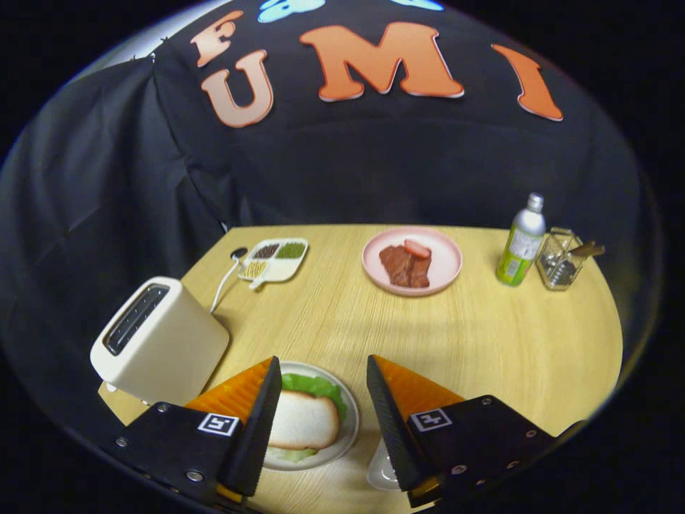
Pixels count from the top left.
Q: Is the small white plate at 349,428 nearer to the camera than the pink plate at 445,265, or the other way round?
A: It looks like the small white plate is nearer.
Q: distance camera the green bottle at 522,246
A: 307 mm or so.
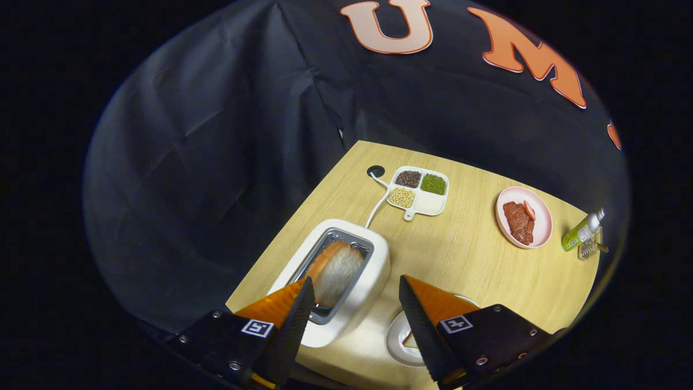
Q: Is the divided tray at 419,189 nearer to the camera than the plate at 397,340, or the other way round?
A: It looks like the plate is nearer.
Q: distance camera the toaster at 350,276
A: 219 mm or so.
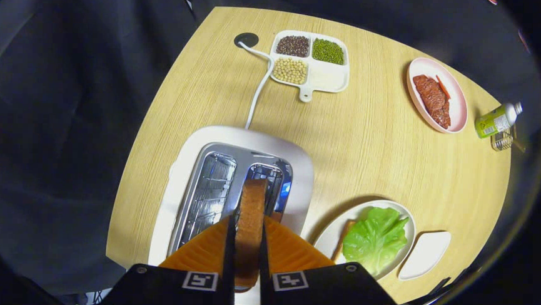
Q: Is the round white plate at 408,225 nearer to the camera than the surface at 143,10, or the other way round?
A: It looks like the round white plate at 408,225 is nearer.
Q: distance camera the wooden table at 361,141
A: 340 mm or so.
